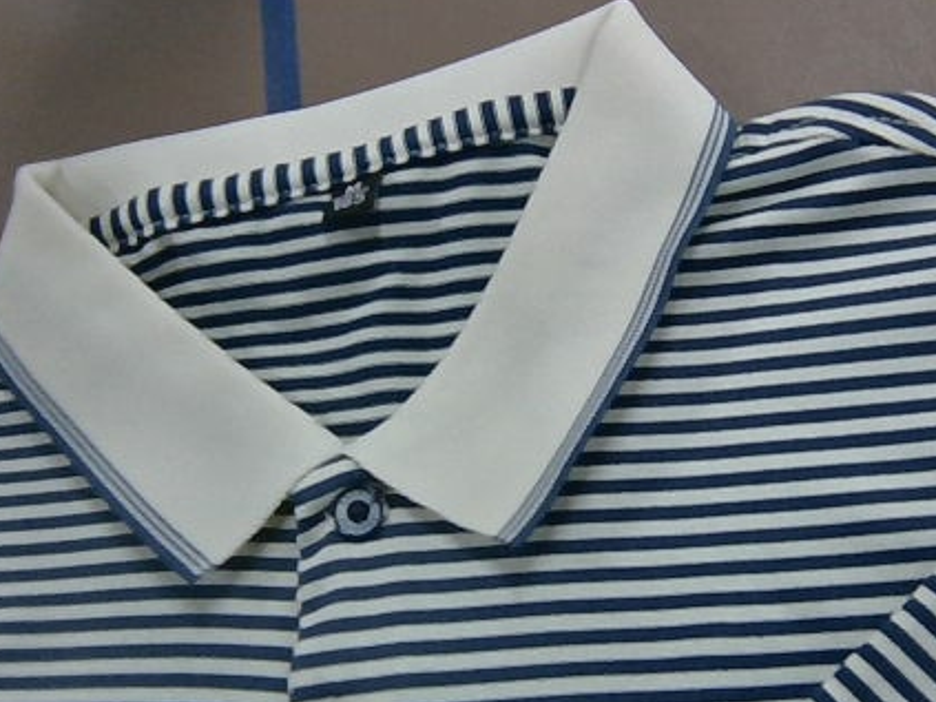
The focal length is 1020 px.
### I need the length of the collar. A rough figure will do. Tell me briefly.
Roughly 16cm.

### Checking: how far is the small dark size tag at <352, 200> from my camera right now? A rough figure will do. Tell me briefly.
Estimated at 25cm.

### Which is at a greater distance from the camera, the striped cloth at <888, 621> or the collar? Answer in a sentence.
The collar is further away.

